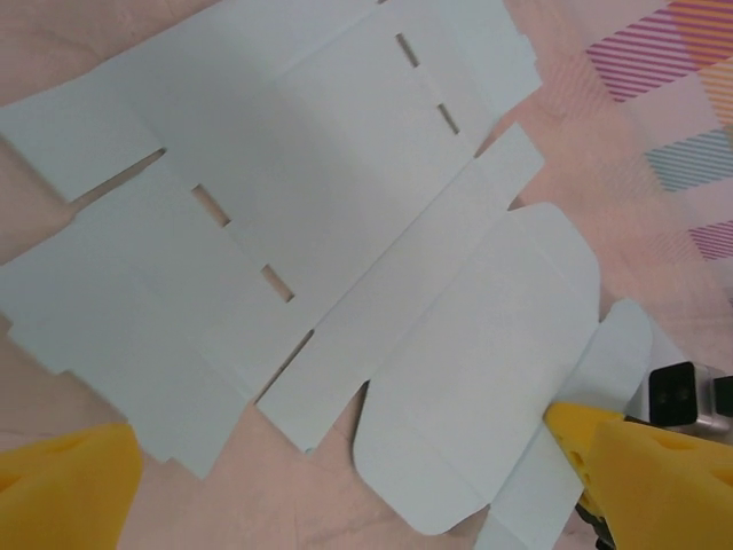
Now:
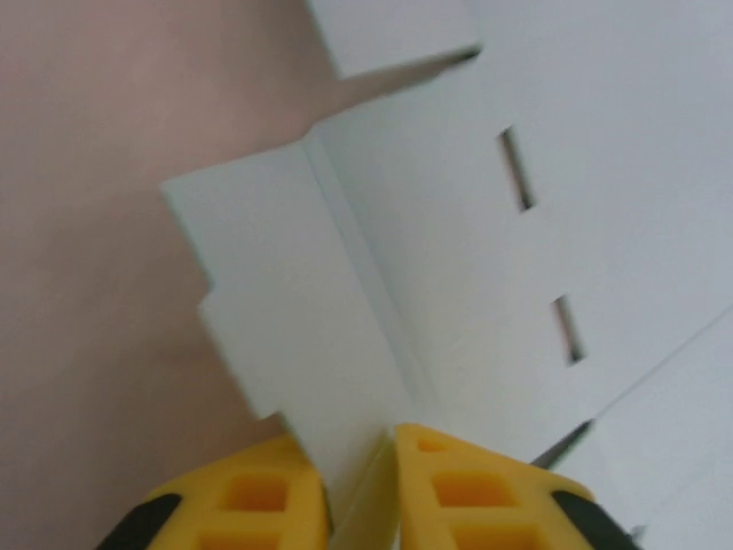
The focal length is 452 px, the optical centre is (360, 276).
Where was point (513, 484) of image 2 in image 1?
on the gripper
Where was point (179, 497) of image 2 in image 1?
on the gripper
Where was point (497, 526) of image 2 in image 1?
on the gripper
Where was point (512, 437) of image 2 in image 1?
[252, 321]
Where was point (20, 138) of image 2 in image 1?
out of view
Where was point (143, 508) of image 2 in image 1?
on the gripper
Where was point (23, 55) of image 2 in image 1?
out of view
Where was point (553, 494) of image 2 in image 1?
on the gripper
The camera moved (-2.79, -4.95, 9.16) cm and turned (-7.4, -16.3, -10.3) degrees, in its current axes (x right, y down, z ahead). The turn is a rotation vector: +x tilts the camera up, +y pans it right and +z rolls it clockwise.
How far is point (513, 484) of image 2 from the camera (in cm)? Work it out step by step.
In image 1: it moves with the camera, so can't triangulate
Depth by eye ≈ 6.6 cm
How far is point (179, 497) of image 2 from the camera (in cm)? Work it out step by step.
In image 1: it moves with the camera, so can't triangulate
Depth by eye ≈ 6.3 cm
